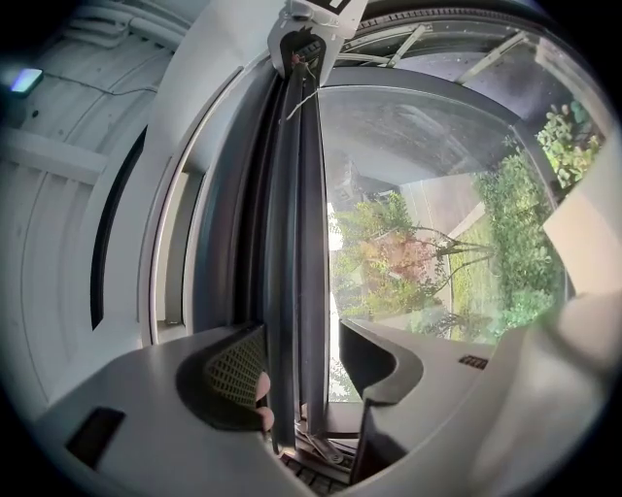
**Question:** depth of the spot at pixel 264,293
I need it in cm.
**Answer:** 10.3 cm

**Question:** Of the spot at pixel 237,137 and the spot at pixel 182,180, which has the smaller depth?
**Answer:** the spot at pixel 237,137

**Question:** What distance is the spot at pixel 188,191 from the camera at? I need it in cm.
**Answer:** 60.2 cm

**Question:** What is the depth value of the spot at pixel 254,182? I need it in cm.
**Answer:** 11.2 cm

**Question:** Depth of the spot at pixel 245,149 from the viewer? I need it in cm.
**Answer:** 11.8 cm

**Question:** Find the depth of the spot at pixel 282,126. I need it in cm.
**Answer:** 12.0 cm

